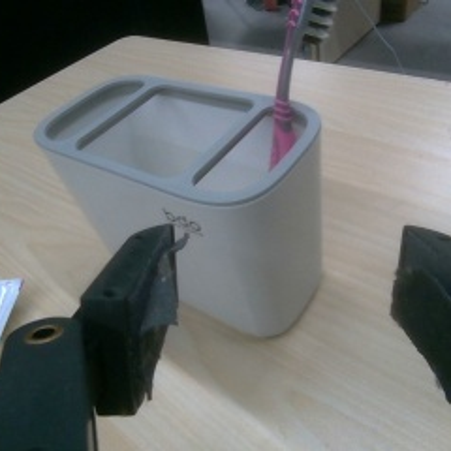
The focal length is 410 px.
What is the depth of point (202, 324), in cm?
25.1
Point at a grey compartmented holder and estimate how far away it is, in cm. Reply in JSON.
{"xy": [156, 145], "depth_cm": 26.6}
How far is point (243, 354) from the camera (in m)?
0.233
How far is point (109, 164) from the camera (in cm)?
18.4
